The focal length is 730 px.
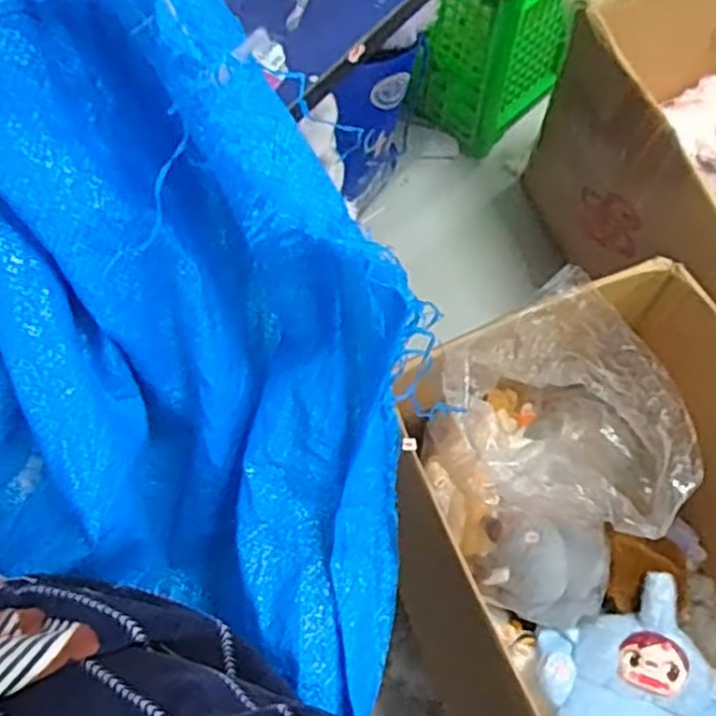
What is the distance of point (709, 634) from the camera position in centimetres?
74.0

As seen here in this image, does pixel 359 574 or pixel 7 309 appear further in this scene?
pixel 359 574

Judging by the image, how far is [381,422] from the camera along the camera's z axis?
1.239ft

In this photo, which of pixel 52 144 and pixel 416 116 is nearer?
pixel 52 144

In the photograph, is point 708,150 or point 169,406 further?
point 708,150

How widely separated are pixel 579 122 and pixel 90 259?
67.9 cm

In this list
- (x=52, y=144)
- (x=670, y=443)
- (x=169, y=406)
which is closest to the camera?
(x=52, y=144)

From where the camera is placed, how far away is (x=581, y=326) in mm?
639

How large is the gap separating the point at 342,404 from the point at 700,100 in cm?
80.9

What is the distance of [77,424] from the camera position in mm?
321

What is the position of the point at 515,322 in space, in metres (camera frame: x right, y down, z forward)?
(0.131, -0.027, 0.628)

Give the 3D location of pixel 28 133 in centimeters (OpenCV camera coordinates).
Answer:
(-13.7, -9.1, 31.1)

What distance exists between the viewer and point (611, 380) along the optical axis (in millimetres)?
636

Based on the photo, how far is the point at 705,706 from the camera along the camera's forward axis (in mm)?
671

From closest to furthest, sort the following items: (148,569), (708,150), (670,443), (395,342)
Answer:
(395,342), (148,569), (670,443), (708,150)

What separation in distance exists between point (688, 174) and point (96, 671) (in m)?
0.670

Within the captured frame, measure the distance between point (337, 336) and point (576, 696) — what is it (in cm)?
49.6

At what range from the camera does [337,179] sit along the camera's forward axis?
690 mm

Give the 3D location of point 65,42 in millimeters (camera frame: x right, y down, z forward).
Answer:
(-128, -136, 333)

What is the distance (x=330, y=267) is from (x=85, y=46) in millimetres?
145

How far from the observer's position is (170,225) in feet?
1.106

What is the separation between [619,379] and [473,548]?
0.202m

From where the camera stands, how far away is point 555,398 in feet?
2.547
